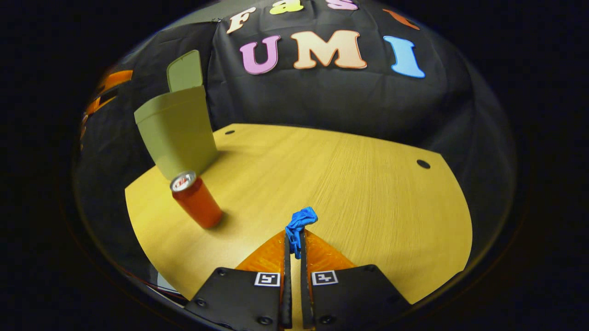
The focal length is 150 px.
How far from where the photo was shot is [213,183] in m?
0.358

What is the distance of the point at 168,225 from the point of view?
0.799ft

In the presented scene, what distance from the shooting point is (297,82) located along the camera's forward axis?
0.611 metres

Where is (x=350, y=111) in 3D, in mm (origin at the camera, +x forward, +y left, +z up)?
(603, -281, 365)

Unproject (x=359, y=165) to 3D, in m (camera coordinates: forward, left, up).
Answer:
(0.369, -0.181, 0.044)

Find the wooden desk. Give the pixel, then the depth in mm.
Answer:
(358,183), 314 mm

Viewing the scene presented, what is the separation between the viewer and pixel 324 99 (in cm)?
62.0

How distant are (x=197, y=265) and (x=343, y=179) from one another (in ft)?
1.164

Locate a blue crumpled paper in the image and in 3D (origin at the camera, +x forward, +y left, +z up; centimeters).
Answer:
[299,225], at (13.5, -0.9, -4.7)

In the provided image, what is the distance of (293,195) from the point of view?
304 millimetres

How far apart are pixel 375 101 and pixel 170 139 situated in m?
0.765

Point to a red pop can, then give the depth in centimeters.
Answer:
(197, 201), 20.2 centimeters

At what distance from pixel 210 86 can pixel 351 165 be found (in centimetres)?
120.8

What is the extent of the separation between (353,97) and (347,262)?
719mm

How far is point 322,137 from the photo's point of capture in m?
0.528

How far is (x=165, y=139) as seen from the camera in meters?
0.252

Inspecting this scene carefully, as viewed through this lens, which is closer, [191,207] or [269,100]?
[191,207]

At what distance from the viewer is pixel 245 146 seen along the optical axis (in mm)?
517

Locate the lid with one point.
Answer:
(185, 69)

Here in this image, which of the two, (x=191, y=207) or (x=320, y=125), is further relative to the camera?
(x=320, y=125)

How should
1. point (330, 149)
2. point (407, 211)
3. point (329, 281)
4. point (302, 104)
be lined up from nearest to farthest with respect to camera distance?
point (329, 281)
point (407, 211)
point (330, 149)
point (302, 104)

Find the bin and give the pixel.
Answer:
(176, 131)
